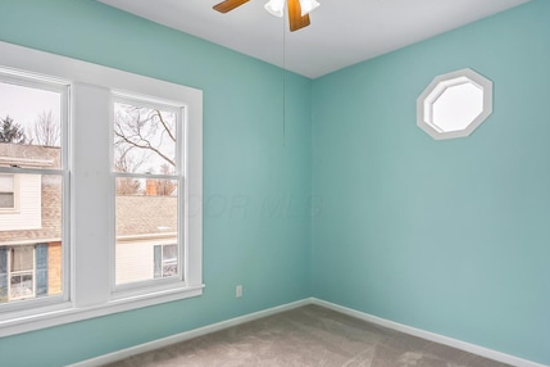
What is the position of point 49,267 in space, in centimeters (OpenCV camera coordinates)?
(-167, 62, 231)

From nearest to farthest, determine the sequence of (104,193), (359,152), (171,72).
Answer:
(104,193), (171,72), (359,152)

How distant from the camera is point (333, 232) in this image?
411 centimetres

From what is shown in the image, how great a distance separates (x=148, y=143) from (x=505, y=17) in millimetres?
3088

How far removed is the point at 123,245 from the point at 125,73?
1.40 meters

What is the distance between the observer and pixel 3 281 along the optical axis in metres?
2.10

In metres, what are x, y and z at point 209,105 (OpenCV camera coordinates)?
(-0.65, -0.74, 3.29)

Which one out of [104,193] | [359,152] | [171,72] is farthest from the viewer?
[359,152]

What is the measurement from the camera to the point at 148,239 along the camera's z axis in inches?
114

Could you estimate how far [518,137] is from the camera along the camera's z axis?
290 centimetres

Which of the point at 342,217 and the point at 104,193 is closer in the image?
the point at 104,193

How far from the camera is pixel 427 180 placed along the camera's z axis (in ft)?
11.2

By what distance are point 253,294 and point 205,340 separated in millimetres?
779

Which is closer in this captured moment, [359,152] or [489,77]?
[489,77]

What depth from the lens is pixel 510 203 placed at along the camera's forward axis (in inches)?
115

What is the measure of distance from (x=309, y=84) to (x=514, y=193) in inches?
97.4

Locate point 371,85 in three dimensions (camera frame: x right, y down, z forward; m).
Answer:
(0.99, -1.03, 3.84)

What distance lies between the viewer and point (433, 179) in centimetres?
336

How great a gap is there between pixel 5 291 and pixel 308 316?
285 centimetres

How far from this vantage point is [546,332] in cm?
270

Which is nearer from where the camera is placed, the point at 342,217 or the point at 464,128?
the point at 464,128

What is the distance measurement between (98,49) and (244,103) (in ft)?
4.87

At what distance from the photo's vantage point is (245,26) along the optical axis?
10.0 feet
